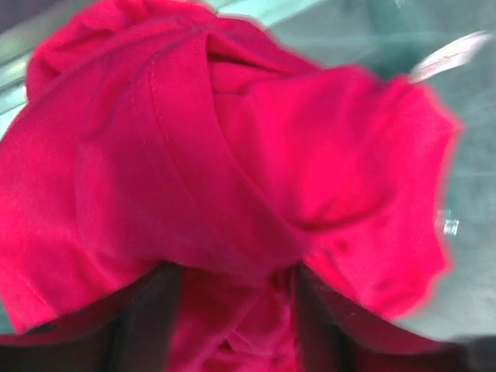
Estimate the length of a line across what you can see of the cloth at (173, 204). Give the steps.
Real size ≈ 18.3 cm
Endpoints: (12, 125), (398, 314)
Size in the image = sqrt((398 - 12)^2 + (314 - 125)^2) = 430 px
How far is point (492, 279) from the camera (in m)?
0.251
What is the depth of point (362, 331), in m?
0.076
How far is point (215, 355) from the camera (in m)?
0.142
